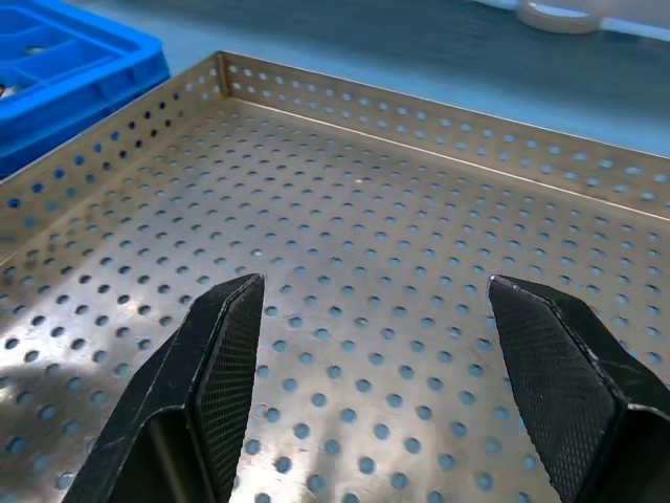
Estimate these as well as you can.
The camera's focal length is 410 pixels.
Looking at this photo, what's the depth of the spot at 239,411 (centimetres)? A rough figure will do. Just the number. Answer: 8
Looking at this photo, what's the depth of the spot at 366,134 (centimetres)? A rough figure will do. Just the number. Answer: 30
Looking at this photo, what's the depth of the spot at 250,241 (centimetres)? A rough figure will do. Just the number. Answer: 24
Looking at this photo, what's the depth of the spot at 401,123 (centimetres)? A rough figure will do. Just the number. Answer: 29
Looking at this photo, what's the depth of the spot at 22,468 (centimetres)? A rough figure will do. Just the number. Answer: 17
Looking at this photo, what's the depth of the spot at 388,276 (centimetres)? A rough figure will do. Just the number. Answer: 22
